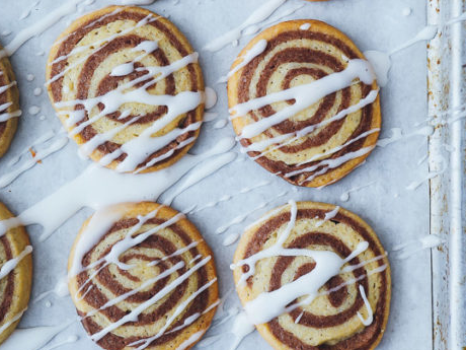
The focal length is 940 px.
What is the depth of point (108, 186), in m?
0.354
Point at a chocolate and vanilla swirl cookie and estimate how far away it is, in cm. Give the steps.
Location: (128, 88)
Endpoints: (82, 15), (173, 160)
Apparent size = sqrt((173 - 82)^2 + (160 - 15)^2) = 171 px
Real size ≈ 6.4 cm
Depth = focal length * real size / apparent size = 940 * 6.4 / 171 = 35.2 cm
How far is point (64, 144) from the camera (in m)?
0.356
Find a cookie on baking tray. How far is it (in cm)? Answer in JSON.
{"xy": [315, 283], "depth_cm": 34.4}
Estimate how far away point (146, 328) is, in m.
0.347
